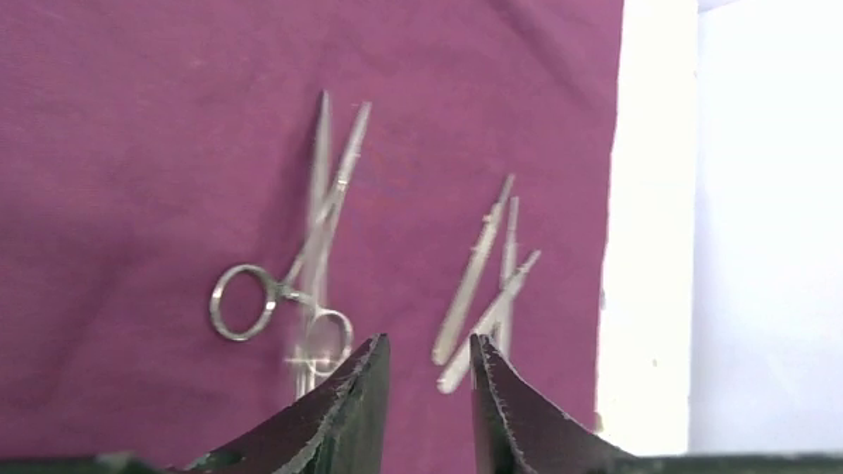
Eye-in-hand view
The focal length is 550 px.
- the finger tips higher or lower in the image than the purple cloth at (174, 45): Lower
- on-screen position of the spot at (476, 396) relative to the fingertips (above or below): Below
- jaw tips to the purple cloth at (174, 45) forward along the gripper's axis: 0.100 m
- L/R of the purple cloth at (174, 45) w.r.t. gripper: Left
